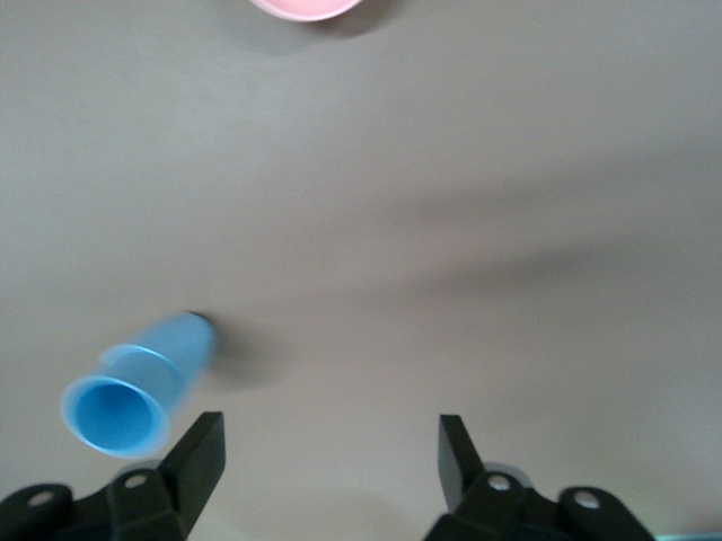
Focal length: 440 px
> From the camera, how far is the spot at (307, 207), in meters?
Estimated at 0.446 meters.
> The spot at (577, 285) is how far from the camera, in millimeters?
The depth is 456 millimeters.
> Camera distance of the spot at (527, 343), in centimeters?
About 48.0 centimeters from the camera.
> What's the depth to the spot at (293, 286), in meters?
0.475 meters from the camera.
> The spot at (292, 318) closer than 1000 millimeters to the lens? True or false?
True.
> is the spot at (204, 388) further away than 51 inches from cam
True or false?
False.
